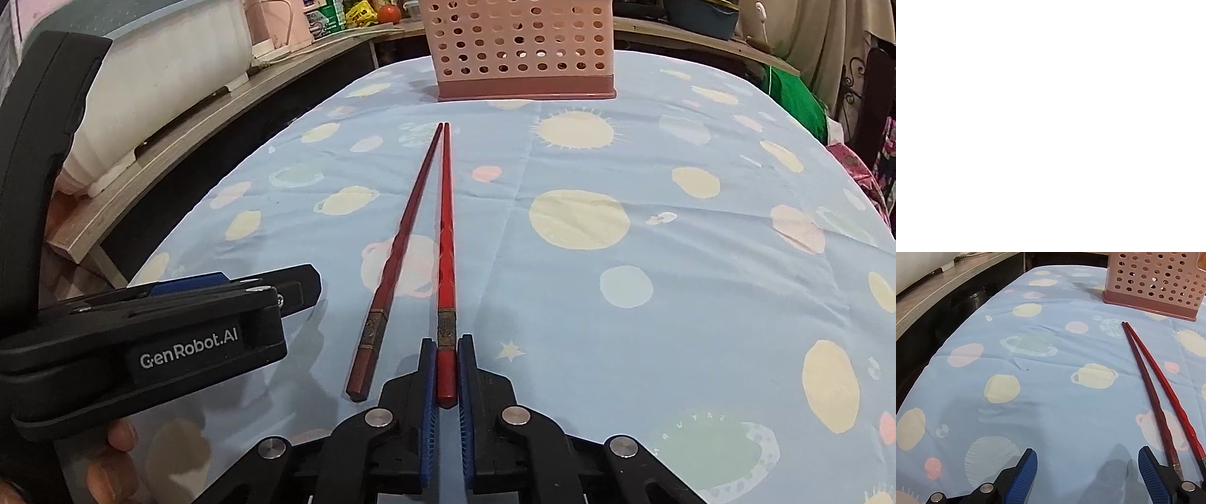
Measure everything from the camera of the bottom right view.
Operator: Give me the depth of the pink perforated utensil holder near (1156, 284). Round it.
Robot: approximately 24 cm
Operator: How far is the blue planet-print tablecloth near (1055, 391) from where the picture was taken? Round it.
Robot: approximately 17 cm
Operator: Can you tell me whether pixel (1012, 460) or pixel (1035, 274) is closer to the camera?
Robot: pixel (1012, 460)
